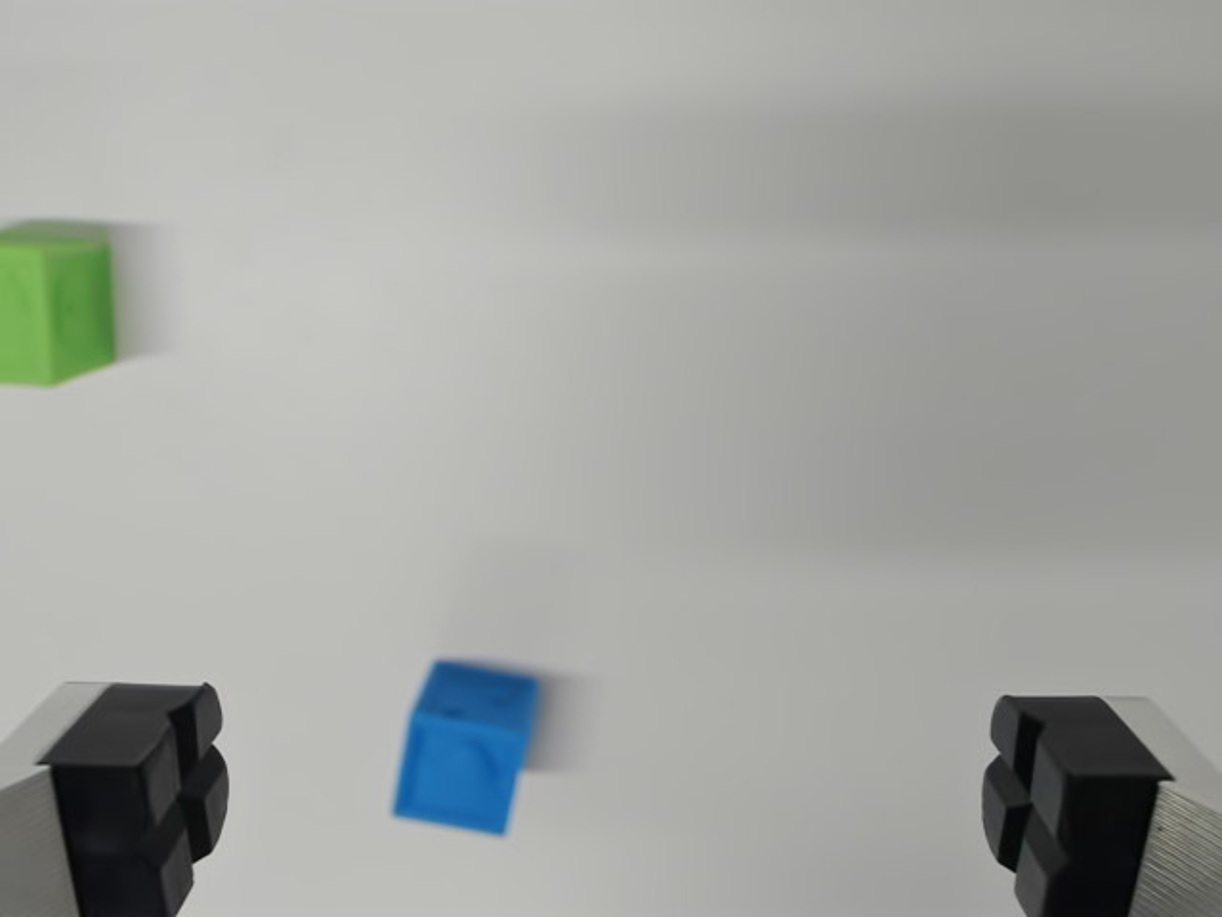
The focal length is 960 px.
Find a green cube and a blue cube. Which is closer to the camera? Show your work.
Green cube: pixel (54, 302), depth ≈ 39.0 cm
Blue cube: pixel (464, 746), depth ≈ 43.7 cm
Comparison: 39.0 < 43.7
Closer: green cube
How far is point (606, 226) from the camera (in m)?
0.424
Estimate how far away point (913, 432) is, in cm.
44.8
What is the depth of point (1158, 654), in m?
0.477
